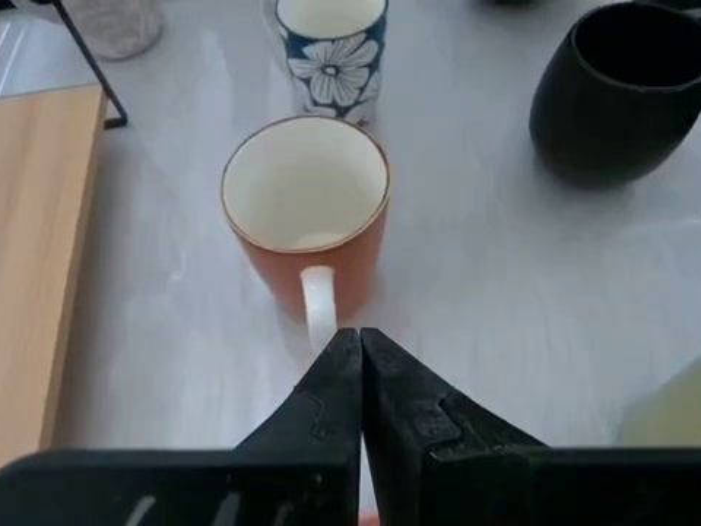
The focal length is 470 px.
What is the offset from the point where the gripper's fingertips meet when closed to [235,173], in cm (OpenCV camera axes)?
(-6.8, -7.1, 15.3)

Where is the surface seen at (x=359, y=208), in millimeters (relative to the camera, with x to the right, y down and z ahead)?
(5, -30, 264)

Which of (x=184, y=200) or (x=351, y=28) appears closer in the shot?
(x=351, y=28)

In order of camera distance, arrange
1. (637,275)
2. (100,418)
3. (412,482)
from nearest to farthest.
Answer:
(412,482) < (100,418) < (637,275)

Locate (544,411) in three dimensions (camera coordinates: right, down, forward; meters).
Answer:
(0.124, 0.096, 0.310)

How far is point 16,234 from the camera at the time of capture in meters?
0.336

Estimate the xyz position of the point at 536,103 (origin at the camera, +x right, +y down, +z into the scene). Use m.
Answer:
(0.136, -0.117, 0.354)

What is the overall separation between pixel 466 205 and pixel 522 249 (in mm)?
56

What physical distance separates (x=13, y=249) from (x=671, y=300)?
47.4cm

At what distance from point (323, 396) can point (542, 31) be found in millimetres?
524

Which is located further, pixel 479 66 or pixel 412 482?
pixel 479 66

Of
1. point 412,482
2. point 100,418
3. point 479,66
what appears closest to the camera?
point 412,482

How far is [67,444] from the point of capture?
0.307 meters

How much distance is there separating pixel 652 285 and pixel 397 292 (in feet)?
0.594

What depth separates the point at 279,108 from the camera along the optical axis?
0.450 m

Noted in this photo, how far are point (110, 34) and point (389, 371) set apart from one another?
0.524 meters

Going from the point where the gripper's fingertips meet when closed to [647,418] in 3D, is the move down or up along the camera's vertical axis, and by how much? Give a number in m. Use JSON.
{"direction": "down", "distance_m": 0.057}

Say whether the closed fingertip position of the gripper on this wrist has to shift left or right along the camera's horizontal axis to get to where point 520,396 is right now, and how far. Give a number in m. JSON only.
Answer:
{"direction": "right", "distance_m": 0.107}

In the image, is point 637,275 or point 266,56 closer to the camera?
point 637,275

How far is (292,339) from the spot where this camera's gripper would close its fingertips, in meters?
0.236

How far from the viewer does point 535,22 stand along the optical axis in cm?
49.2

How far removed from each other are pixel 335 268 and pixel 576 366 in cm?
18.5

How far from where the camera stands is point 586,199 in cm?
38.7

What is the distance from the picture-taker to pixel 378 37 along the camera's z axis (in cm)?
35.3

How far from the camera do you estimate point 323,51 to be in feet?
1.124

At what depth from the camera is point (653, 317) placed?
0.337 metres

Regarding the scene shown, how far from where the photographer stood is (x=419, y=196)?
395 mm
